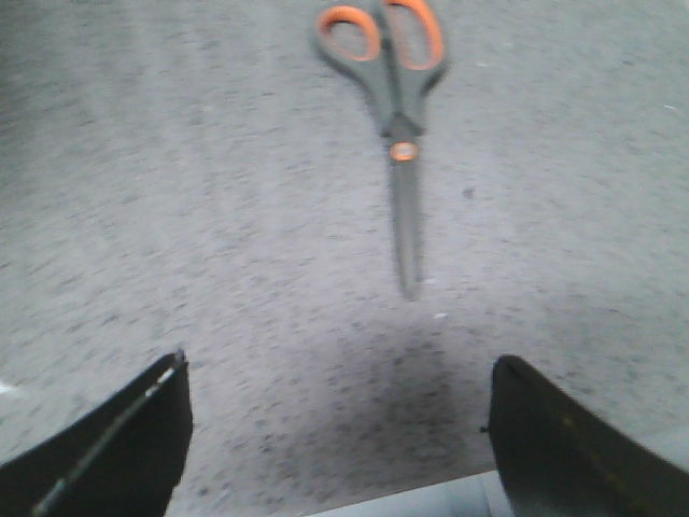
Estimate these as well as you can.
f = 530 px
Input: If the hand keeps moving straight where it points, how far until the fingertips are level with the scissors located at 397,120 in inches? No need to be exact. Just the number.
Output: 8
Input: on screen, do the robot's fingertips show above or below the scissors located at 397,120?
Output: below
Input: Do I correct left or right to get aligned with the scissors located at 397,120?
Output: right
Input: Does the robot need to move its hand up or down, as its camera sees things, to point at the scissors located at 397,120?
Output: up
